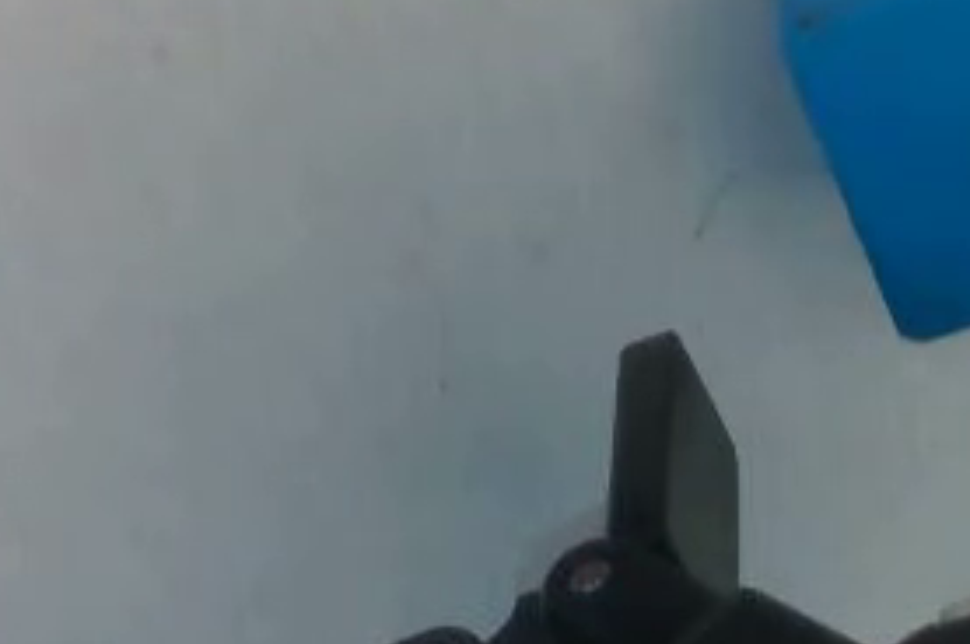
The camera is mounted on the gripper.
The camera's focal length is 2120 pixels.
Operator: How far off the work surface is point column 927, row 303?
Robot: It's 5.2 centimetres up.
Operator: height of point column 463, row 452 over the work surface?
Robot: Its height is 0.0 centimetres.
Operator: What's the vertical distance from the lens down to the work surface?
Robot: It's 28.5 centimetres up.
